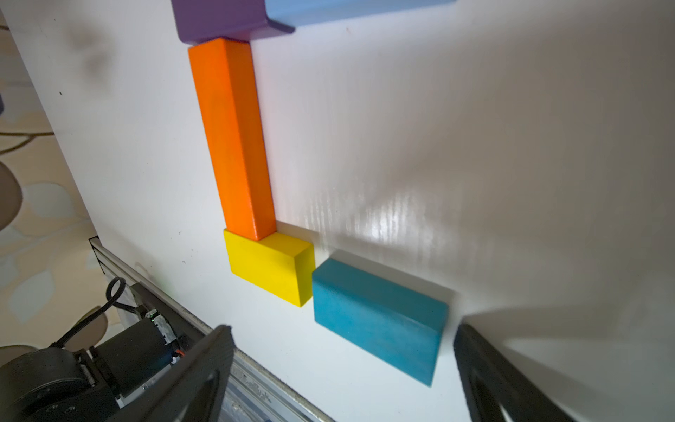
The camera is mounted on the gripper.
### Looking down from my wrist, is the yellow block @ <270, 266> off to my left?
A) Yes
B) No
A

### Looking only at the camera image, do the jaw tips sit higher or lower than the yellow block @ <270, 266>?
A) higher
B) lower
B

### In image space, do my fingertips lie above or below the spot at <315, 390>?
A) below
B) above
B

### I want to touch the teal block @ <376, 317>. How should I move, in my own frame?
right: 15 mm, up: 8 mm and forward: 5 mm

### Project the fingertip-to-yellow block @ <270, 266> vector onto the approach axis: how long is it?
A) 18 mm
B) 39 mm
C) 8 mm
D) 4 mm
B

